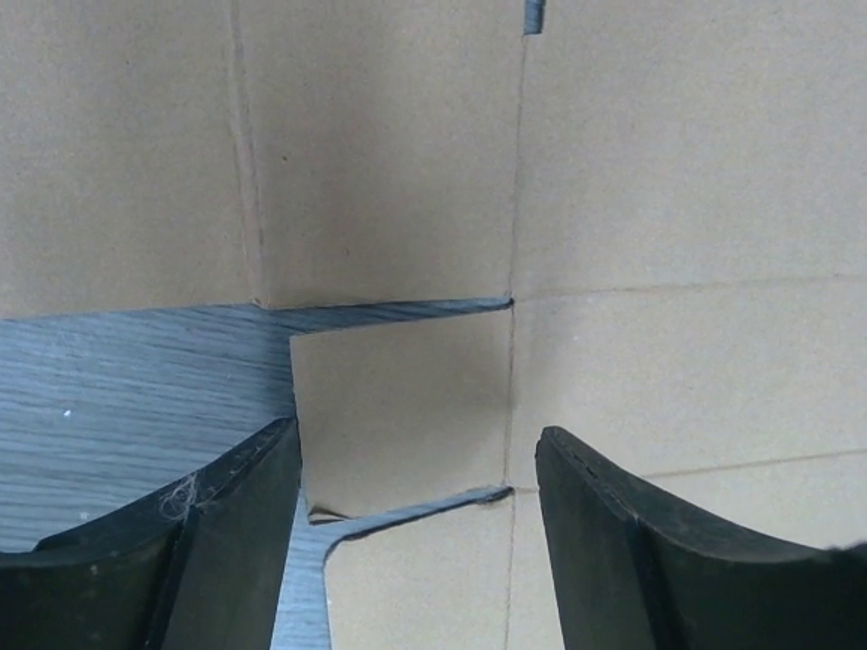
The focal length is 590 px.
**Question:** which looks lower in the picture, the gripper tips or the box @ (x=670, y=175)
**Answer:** The gripper tips

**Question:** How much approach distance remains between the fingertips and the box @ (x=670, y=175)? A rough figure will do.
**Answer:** About 5 cm

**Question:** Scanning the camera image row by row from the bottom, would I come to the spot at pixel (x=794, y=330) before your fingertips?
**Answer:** No

